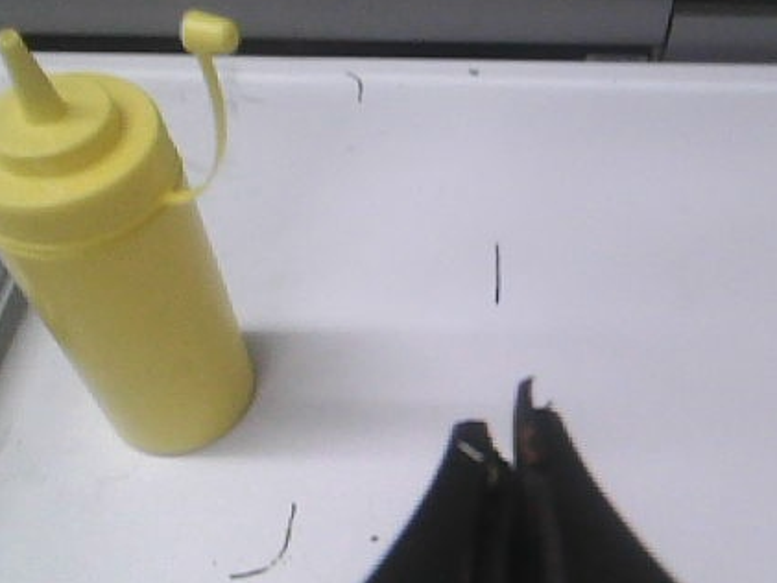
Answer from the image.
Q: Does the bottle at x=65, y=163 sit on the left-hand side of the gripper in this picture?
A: Yes
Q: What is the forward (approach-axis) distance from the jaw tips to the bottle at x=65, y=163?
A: 15.5 cm
